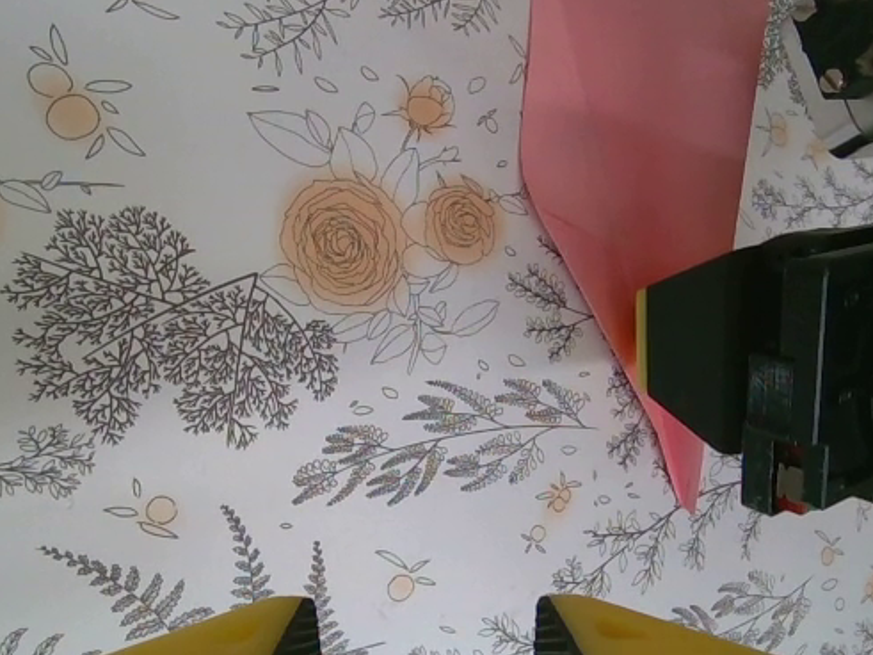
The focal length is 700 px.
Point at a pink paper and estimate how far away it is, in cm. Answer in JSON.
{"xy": [644, 50], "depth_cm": 25.1}
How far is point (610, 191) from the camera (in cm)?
25.0
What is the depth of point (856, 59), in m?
0.157
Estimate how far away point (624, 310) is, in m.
0.251
